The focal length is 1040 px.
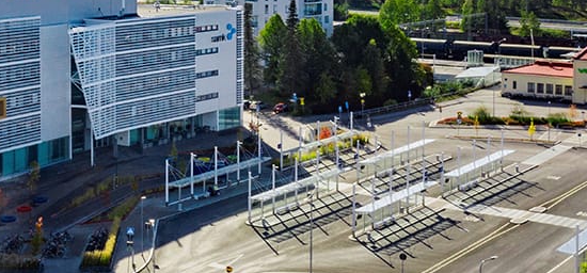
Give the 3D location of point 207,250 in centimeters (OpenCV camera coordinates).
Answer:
(-657, 868, 7928)

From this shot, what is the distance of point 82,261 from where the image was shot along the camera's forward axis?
243 ft

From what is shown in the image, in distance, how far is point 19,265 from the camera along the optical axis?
72.6m

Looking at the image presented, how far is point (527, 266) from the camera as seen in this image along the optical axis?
76.2 metres

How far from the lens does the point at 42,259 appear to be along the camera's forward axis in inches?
2960

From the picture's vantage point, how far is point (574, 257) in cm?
7718

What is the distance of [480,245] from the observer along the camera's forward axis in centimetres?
8102

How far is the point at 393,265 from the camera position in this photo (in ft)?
250

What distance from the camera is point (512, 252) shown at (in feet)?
261

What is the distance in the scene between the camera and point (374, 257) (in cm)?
7766
